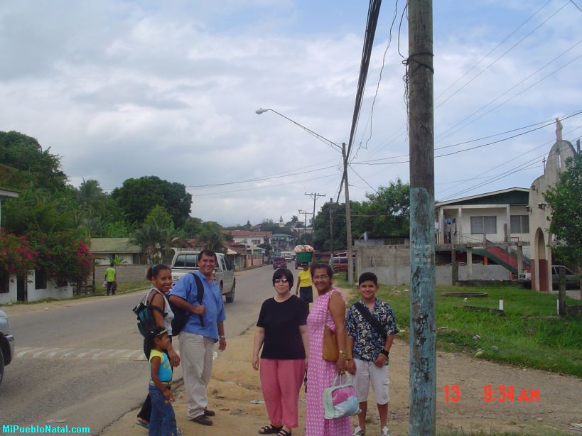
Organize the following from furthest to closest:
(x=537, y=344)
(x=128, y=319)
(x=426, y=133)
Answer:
(x=128, y=319) > (x=537, y=344) > (x=426, y=133)

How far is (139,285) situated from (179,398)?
3158cm

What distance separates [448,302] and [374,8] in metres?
13.7

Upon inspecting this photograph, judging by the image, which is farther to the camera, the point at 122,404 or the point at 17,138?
the point at 17,138

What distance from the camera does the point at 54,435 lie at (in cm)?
552

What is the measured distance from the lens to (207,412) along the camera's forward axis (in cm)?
599

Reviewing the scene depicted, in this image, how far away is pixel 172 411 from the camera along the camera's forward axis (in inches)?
197

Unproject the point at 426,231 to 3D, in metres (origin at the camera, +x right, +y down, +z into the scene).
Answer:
(1.15, 0.12, 4.62)

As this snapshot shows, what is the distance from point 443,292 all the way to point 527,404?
1651 centimetres

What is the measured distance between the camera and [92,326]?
1418cm

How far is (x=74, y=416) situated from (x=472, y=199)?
3711 cm

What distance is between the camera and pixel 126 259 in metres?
45.0

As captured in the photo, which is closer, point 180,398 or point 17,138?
point 180,398

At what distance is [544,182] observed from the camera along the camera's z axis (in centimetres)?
2169

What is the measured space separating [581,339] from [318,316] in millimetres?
9146

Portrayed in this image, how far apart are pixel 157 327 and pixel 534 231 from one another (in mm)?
21867

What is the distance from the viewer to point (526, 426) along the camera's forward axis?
20.6 ft

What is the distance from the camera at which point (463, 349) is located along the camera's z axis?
11359 millimetres

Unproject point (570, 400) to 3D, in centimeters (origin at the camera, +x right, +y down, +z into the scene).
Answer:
(400, 261, 780)

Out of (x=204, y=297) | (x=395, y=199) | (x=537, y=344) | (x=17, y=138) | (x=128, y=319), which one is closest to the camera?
(x=204, y=297)

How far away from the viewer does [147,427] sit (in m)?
5.73

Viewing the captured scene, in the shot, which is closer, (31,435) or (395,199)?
(31,435)

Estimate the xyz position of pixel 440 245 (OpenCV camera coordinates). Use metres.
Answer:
(9.30, 1.70, 33.75)
